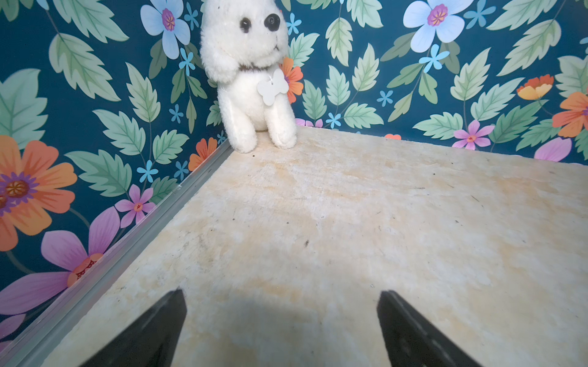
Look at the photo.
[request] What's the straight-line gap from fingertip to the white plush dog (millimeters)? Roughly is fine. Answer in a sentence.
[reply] Right now, the white plush dog is 319 mm from the gripper tips.
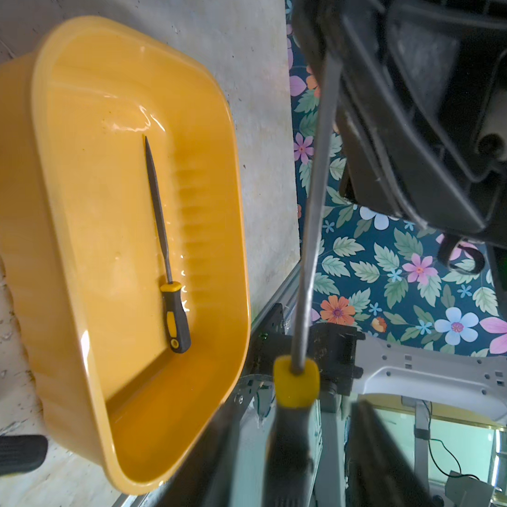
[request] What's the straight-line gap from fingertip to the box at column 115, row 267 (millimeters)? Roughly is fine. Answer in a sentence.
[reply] Right now, the box at column 115, row 267 is 194 mm from the gripper tips.
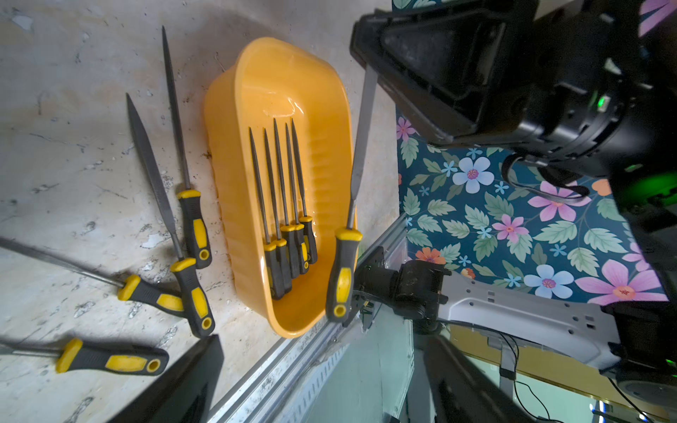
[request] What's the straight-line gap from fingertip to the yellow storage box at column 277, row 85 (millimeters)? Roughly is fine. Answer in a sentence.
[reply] Right now, the yellow storage box at column 277, row 85 is 254 mm from the gripper tips.
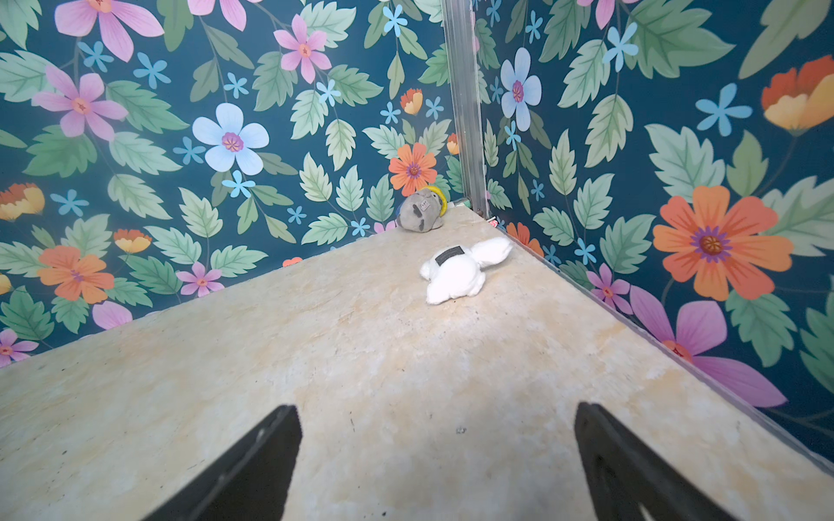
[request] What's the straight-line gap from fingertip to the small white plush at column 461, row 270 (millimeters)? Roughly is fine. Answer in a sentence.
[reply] Right now, the small white plush at column 461, row 270 is 234 mm from the gripper tips.
